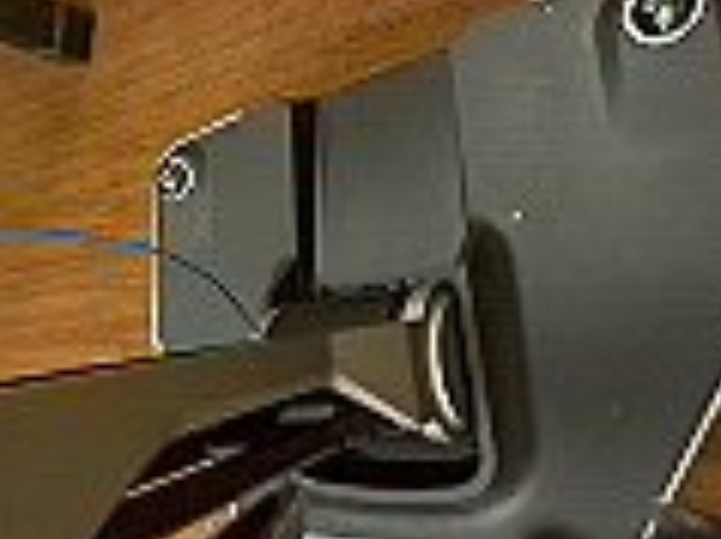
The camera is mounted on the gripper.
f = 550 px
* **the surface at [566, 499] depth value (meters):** 0.402
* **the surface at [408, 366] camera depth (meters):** 0.378
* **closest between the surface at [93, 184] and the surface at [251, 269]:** surface at [251, 269]
